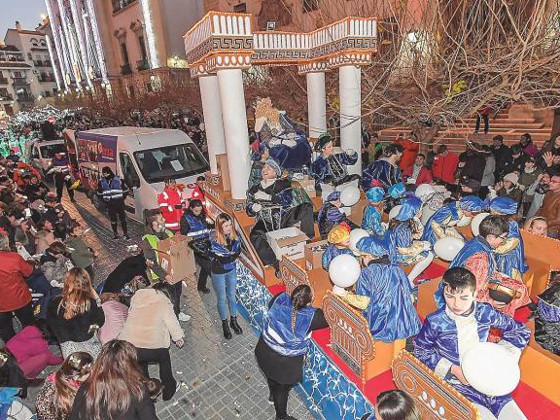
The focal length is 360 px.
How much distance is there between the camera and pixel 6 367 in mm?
3458

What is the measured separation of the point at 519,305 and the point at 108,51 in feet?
149

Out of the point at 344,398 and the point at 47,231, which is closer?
the point at 344,398

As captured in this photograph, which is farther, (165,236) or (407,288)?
(165,236)

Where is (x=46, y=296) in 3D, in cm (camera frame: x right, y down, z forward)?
(-351, 129, 511)

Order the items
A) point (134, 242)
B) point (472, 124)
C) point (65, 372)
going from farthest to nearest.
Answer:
point (472, 124), point (134, 242), point (65, 372)

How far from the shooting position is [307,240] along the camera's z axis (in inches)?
219

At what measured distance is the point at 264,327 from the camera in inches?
142

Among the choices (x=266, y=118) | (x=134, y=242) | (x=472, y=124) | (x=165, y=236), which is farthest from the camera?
(x=472, y=124)

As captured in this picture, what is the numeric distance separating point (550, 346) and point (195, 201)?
447 cm

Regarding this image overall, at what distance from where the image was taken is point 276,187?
222 inches

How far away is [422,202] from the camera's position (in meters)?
5.23

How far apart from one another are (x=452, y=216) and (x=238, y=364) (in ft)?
10.8

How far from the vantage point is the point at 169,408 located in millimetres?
4234

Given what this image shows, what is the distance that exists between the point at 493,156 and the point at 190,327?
7865 millimetres

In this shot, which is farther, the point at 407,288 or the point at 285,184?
the point at 285,184

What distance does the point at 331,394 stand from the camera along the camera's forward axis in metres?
3.75

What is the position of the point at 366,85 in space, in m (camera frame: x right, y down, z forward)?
(1.85, -2.74, 8.17)

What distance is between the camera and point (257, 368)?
15.7 ft

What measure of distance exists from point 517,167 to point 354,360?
7.03 m

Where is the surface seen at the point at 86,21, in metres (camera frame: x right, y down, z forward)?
(-23.14, -22.43, 41.01)

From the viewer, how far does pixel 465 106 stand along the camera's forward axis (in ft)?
18.0

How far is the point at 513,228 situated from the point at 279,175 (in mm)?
3119
